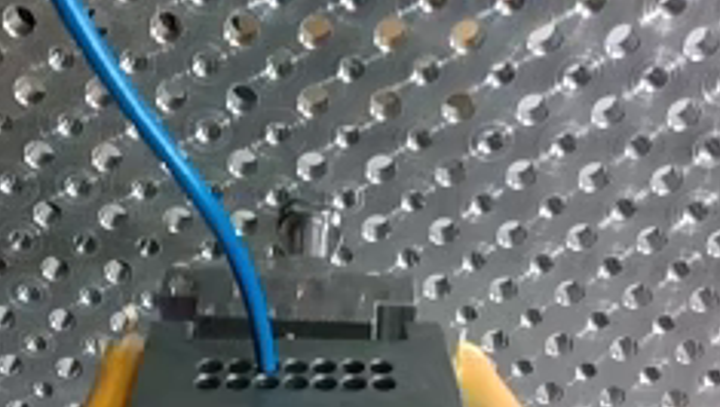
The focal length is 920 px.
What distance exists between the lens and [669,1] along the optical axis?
0.247m

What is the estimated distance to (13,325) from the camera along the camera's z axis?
29.6cm

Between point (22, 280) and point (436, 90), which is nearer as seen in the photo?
point (436, 90)

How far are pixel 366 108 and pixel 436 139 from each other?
0.073 feet

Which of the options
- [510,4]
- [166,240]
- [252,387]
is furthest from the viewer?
[166,240]

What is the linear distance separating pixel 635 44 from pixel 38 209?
0.582 feet

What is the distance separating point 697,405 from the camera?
1.023 ft

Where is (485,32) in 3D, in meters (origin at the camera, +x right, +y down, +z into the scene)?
(0.033, -0.045, 0.250)

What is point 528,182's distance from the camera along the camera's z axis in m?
0.272

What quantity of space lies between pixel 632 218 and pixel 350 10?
0.104 meters

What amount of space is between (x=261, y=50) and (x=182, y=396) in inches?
6.15

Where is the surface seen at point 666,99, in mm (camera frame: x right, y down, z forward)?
(82, -28, 260)

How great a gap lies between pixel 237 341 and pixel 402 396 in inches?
0.91

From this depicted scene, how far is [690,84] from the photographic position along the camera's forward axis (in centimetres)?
25.8

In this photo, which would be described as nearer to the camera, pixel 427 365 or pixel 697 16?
pixel 427 365

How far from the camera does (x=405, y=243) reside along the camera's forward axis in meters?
0.282

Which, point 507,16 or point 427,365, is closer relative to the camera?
point 427,365

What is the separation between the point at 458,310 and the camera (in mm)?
294

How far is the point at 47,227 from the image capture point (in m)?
0.278

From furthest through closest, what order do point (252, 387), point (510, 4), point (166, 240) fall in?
point (166, 240) → point (510, 4) → point (252, 387)

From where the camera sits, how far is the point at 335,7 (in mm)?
247

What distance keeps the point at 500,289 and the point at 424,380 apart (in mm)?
182

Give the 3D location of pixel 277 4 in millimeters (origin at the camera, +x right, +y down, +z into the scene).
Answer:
(-22, -53, 246)
